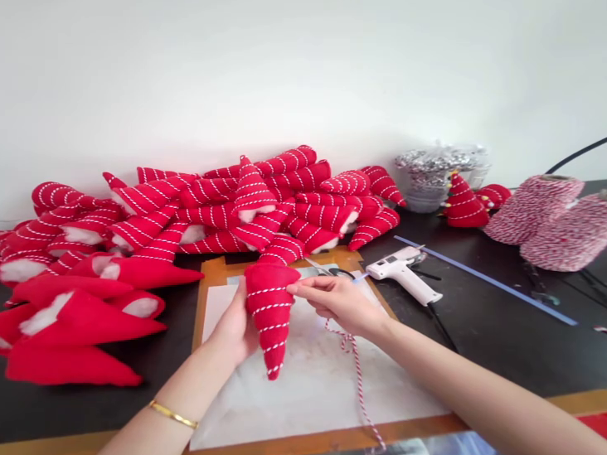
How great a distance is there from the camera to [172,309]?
1.369ft

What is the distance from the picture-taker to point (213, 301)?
423 millimetres

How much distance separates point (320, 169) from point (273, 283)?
0.35 meters

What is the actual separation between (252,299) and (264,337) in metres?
0.06

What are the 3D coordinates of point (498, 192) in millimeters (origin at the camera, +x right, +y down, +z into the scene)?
(462, -113, 690)

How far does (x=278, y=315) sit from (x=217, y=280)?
20.2 cm

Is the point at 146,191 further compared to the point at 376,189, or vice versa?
the point at 376,189

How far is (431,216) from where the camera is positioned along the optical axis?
720 mm

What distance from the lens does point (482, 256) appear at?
567 mm

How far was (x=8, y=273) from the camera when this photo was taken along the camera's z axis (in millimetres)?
419

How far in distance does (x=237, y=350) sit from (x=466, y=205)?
58.8cm

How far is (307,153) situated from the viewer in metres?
0.58

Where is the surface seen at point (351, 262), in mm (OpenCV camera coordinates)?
(89, 91, 518)

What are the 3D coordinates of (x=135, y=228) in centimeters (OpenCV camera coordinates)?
(-29.9, 0.3, 43.3)

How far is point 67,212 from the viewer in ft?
1.51

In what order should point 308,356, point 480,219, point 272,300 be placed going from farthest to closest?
point 480,219 → point 308,356 → point 272,300

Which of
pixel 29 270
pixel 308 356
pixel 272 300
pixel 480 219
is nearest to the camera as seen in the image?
pixel 272 300

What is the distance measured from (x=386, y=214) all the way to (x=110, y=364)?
56.5 cm

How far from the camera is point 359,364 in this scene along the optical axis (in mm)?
338

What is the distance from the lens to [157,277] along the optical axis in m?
0.41

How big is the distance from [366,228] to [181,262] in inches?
15.80

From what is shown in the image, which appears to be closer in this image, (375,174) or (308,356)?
(308,356)

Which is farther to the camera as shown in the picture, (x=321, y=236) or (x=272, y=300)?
(x=321, y=236)
